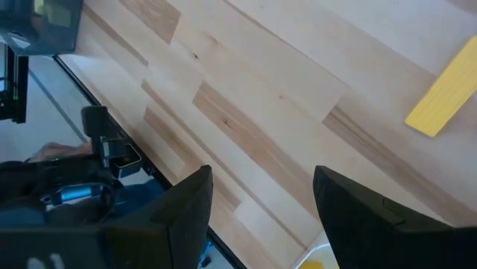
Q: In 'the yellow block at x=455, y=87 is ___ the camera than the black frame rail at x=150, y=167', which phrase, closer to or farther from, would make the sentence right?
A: Closer to.
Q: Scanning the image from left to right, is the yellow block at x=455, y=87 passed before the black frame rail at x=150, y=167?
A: No.
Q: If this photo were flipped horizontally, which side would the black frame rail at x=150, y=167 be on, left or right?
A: Right.
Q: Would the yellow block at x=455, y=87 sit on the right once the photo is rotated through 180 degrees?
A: No.
